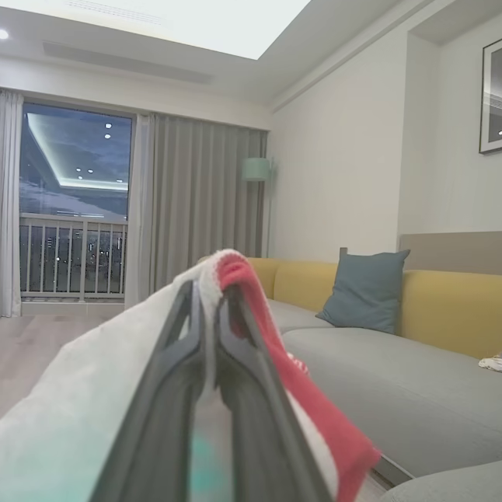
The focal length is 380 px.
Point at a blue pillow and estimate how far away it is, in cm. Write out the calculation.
Pixel: (363, 304)
Opposite edges: (335, 282), (401, 293)
Size in pixels = √((401 − 335)² + (293 − 282)²) = 67 px
Actual size ≈ 35.8 cm
Distance = focal length × actual size / size in pixels = 380 × 35.8 / 67 = 203.0 cm
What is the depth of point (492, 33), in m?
2.096
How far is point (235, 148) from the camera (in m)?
3.925
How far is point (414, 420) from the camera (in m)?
1.047
